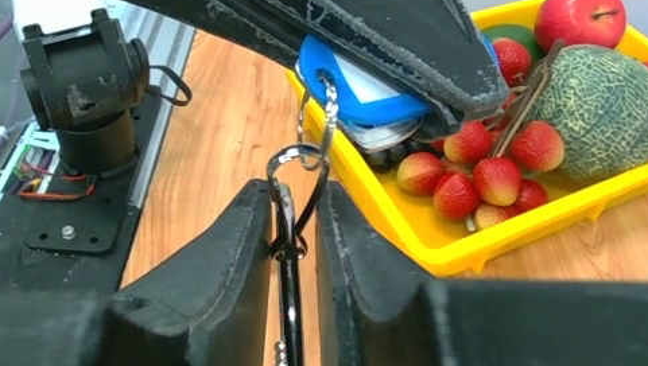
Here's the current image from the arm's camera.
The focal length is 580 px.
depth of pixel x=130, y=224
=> 18.6 in
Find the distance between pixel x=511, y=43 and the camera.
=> 18.9 in
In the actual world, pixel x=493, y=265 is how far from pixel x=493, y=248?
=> 2.2 in
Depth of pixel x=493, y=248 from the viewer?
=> 16.8 in
